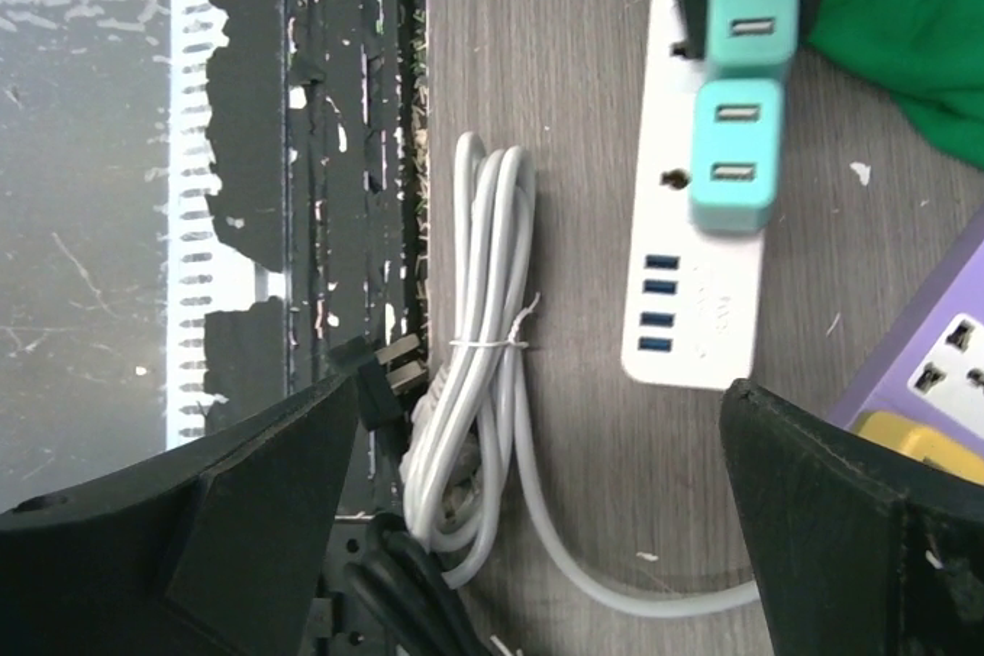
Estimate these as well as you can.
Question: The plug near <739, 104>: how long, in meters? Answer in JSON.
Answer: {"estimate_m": 0.050}

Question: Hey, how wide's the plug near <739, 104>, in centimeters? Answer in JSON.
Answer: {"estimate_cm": 2.6}

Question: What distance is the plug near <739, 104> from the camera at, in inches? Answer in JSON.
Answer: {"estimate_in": 7.7}

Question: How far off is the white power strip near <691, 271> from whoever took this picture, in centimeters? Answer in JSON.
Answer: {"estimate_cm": 23.8}

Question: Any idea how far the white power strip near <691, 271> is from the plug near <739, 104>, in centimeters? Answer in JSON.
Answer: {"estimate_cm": 6.5}

